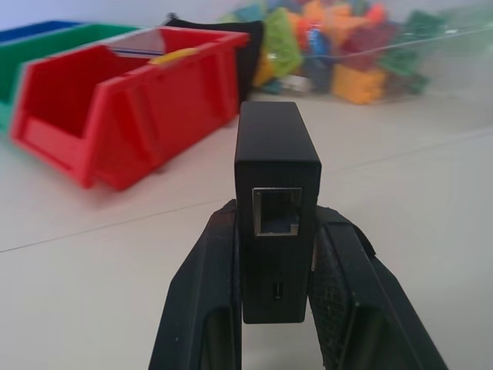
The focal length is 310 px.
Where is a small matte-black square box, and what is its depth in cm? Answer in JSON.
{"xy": [276, 202], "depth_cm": 7.3}
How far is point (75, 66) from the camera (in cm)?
28.8
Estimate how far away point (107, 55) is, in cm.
30.3
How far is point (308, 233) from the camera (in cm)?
7.5
